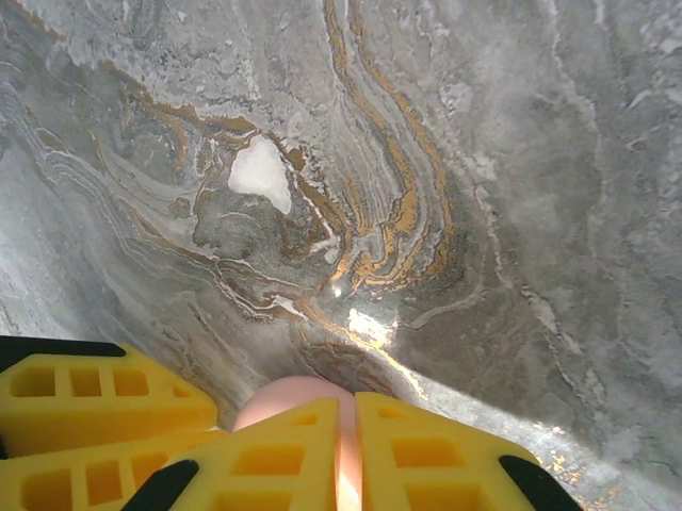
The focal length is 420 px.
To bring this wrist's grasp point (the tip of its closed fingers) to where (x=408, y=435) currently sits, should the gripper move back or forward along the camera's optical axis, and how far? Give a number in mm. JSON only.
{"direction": "back", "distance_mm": 22}

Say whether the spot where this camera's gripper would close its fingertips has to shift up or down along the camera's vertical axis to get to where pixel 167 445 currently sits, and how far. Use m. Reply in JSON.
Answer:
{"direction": "down", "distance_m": 0.019}

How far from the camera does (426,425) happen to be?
0.242 feet

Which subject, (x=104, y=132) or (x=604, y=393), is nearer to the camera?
(x=604, y=393)

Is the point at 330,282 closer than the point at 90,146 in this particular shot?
Yes

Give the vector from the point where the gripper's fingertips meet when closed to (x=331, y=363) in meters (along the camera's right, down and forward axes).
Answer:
(-0.004, -0.005, 0.023)

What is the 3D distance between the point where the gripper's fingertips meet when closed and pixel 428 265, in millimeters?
38

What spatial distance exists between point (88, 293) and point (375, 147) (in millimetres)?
132

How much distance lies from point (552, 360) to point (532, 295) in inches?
0.60

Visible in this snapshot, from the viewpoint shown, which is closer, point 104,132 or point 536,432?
point 536,432

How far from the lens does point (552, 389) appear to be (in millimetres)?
91

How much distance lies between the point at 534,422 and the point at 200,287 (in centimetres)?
10.1

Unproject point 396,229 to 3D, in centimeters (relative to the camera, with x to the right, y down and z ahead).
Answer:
(1.3, -0.6, 9.8)

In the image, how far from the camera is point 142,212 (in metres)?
0.14

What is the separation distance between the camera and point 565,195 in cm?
8.1

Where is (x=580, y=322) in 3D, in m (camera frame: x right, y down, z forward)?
(0.049, 0.014, 0.085)

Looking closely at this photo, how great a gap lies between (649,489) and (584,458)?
0.041 feet

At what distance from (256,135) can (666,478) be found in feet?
0.40

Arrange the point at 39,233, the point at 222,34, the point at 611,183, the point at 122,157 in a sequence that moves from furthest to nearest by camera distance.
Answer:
1. the point at 39,233
2. the point at 122,157
3. the point at 222,34
4. the point at 611,183

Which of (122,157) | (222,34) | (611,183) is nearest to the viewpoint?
(611,183)

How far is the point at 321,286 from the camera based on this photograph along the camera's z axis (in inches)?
4.42

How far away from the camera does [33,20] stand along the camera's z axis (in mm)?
139

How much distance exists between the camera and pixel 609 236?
3.12 inches

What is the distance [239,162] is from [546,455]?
0.11 m

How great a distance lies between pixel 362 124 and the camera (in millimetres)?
96

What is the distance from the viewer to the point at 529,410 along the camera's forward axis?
94 mm

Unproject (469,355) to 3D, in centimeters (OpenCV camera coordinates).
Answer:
(3.0, 2.3, 9.8)
